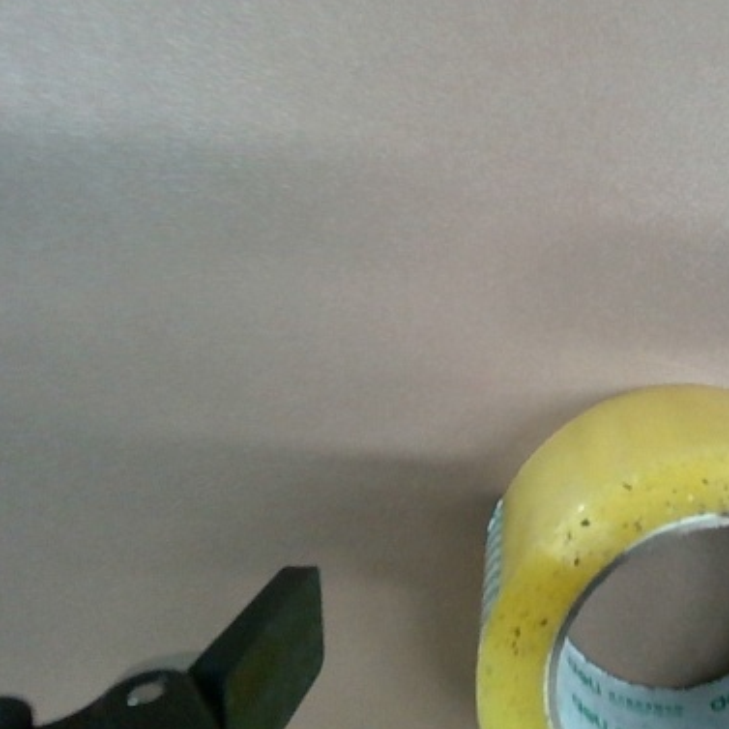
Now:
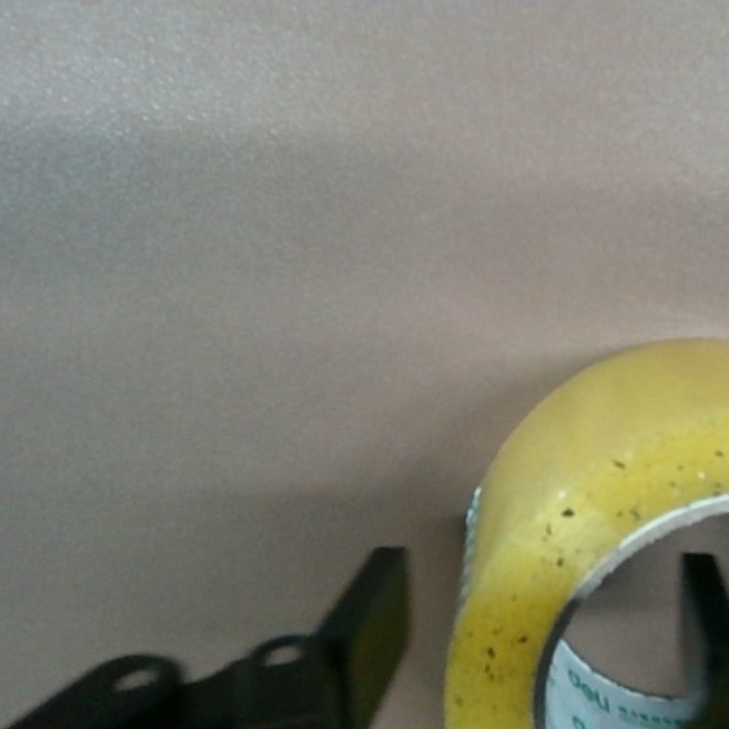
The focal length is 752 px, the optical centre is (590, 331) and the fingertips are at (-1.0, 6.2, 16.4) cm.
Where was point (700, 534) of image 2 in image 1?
[687, 544]
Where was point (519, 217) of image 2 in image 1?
[529, 256]
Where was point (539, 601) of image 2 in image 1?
[557, 592]
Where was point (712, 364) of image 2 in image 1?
[701, 408]
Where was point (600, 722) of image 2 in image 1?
[593, 701]
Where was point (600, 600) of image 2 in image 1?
[596, 600]
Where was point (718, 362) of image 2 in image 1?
[706, 406]
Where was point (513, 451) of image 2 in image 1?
[535, 470]
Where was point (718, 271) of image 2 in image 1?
[708, 327]
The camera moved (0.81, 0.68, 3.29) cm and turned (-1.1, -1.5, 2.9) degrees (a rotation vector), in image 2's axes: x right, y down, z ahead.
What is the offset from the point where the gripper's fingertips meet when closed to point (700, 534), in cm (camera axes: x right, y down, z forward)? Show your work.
Same point in image 1: (687, 544)
Lens distortion: small, but there's too little parallax to triangulate reliably
Depth by eye ≈ 17.4 cm
Right of the camera = (x - centre x) · depth / focal length = (700 - 590) · 17.4 / 752 = 2.5 cm
Down from the camera = (y - centre y) · depth / focal length = (534 - 331) · 17.4 / 752 = 4.7 cm
From the fingertips = (right, down, depth) - fingertips = (2.5, 4.7, 17.4) - (-1.0, 6.2, 16.4) = (3.5, -1.5, 1.0) cm
Between the fingers? maybe
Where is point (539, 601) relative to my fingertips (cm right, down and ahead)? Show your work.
Same point in image 1: (557, 592)
Lens distortion: small
Corrected for the turn = (557, 592) rotated by (1.1, 1.5, -2.9) degrees = (590, 577)
Parallax in x = 590 - 539 = 51 px
Pixels from centre = 590 - 590 = 0 px
Depth = (focal length · move right - pixels from centre · move ahead) / parallax = (752 · 0.81 - 0 · 3.29) / 51 = (609.12 - 0) / 51 = 609.12 / 51 = 11.9 cm
Right of the camera = (x - centre x) · depth / focal length = (539 - 590) · 11.9 / 752 = -0.8 cm
Down from the camera = (y - centre y) · depth / focal length = (601 - 331) · 11.9 / 752 = 4.3 cm
From the fingertips = (right, down, depth) - fingertips = (-0.8, 4.3, 11.9) - (-1.0, 6.2, 16.4) = (0.2, -1.9, -4.5) cm
Between the fingers? no
